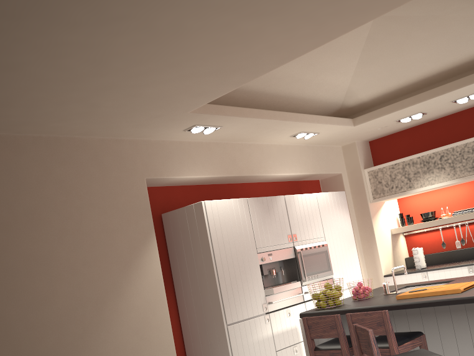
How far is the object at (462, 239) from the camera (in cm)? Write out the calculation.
Opposite edges: (459, 223), (464, 245)
Actual size ≈ 32.0 cm
Size in pixels = √((464 − 459)² + (245 − 223)²) = 23 px
Focal length ≈ 550 px
Distance from the camera = focal length × actual size ÷ size in pixels = 550 × 32.0 ÷ 23 = 765.2 cm
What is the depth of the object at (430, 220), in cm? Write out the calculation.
Opposite edges: (421, 220), (437, 218)
Actual size ≈ 24.6 cm
Size in pixels = √((437 − 421)² + (220 − 218)²) = 16 px
Distance from the camera = focal length × actual size ÷ size in pixels = 550 × 24.6 ÷ 16 = 845.6 cm
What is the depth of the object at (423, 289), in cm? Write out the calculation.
Opposite edges: (408, 291), (443, 285)
Actual size ≈ 29.6 cm
Size in pixels = √((443 − 408)² + (291 − 285)²) = 36 px
Distance from the camera = focal length × actual size ÷ size in pixels = 550 × 29.6 ÷ 36 = 452.2 cm
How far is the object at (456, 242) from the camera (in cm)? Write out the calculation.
Opposite edges: (454, 224), (458, 249)
Actual size ≈ 36.0 cm
Size in pixels = √((458 − 454)² + (249 − 224)²) = 25 px
Distance from the camera = focal length × actual size ÷ size in pixels = 550 × 36.0 ÷ 25 = 792.0 cm
